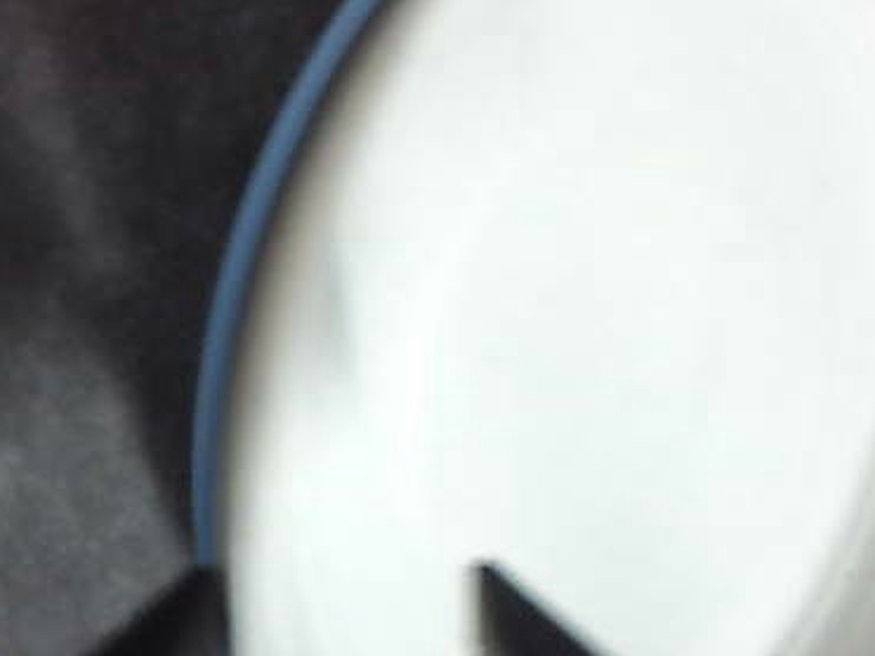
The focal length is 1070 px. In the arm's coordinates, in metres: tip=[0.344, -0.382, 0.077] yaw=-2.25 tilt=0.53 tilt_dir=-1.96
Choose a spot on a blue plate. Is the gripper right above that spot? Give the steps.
Blue plate: pixel (260, 218)
Where the gripper would land: (257, 517)
Offset right in the image ≈ 0.004 m
Offset up in the image ≈ 0.041 m
Image right, in the arm's axes = (cos(yaw), sin(yaw)) = (cos(-2.25), sin(-2.25)) = (-0.628, -0.778)
Image up, in the arm's axes = (-sin(yaw), cos(yaw)) = (0.778, -0.628)
Move = offset right × image right + offset up × image up = 0.004 × (-0.628, -0.778) + 0.041 × (0.778, -0.628) = (0.029, -0.029) m
New position = tip + move = (0.344, -0.382) + (0.029, -0.029) = (0.373, -0.411) m
Length of the move = √(0.029² + (-0.029)²) = 0.041 m
Lined up (within 0.02 m)? 0.041 ≥ 0.02, so no
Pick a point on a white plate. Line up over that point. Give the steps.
White plate: pixel (659, 315)
Where the gripper would land: (257, 517)
Offset right in the image ≈ 0.078 m
Offset up in the image ≈ 0.020 m
Image right, in the arm's axes = (cos(yaw), sin(yaw)) = (cos(-2.25), sin(-2.25)) = (-0.628, -0.778)
Image up, in the arm's axes = (-sin(yaw), cos(yaw)) = (0.778, -0.628)
Move = offset right × image right + offset up × image up = 0.078 × (-0.628, -0.778) + 0.020 × (0.778, -0.628) = (-0.033, -0.073) m
New position = tip + move = (0.344, -0.382) + (-0.033, -0.073) = (0.311, -0.455) m
Length of the move = √((-0.033)² + (-0.073)²) = 0.080 m
Lined up already (within 0.02 m)? 0.080 ≥ 0.02, so no
